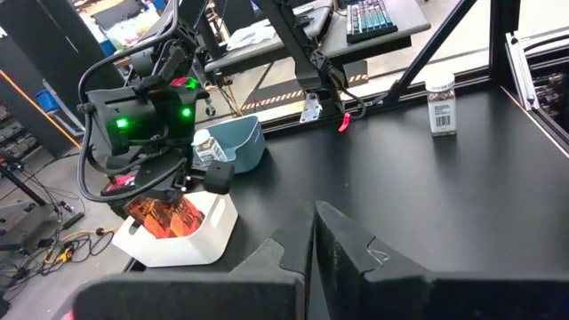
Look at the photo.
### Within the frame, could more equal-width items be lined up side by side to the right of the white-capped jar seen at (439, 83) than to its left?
no

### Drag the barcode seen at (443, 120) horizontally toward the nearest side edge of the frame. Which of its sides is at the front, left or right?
right

